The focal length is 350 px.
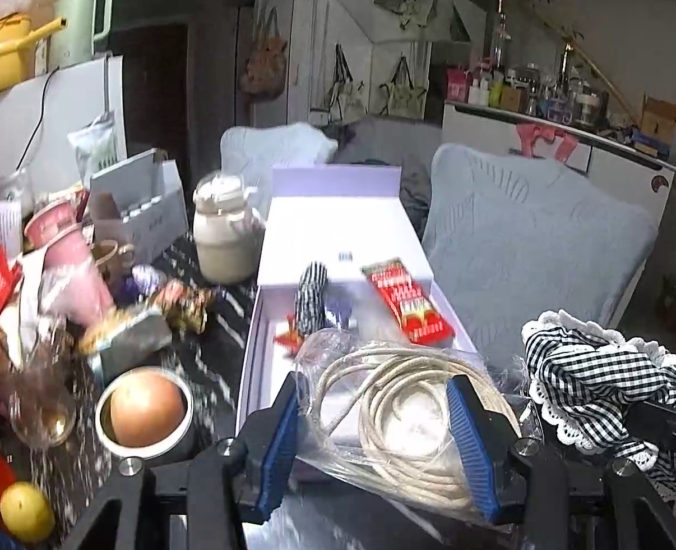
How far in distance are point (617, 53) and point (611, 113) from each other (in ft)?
1.244

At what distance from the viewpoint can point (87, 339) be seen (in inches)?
13.02

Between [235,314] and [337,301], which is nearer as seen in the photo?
[337,301]

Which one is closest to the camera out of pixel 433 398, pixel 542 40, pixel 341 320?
pixel 433 398

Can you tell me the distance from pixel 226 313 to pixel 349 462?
379 mm

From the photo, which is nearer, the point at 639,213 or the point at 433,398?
the point at 433,398

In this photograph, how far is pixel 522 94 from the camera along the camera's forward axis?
4.270ft

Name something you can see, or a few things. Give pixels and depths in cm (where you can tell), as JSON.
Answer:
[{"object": "cream ceramic jar", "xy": [225, 234], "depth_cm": 46.8}, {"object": "lavender box", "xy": [264, 372], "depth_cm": 35.9}, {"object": "black marble table", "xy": [353, 546], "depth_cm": 20.2}, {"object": "yellow lemon", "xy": [28, 512]}]

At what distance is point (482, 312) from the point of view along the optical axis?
1.925ft

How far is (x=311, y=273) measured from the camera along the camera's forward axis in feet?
1.297

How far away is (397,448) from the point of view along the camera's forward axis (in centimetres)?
11.7

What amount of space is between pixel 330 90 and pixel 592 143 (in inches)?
59.36

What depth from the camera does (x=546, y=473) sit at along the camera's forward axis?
0.058m

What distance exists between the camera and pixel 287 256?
45.2cm

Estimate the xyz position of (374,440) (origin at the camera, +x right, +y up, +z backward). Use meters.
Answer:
(0.013, -0.063, -0.120)

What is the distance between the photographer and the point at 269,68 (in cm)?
190.0

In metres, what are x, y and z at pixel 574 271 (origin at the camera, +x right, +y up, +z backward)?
(0.397, 0.010, -0.482)

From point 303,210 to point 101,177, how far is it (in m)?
0.368
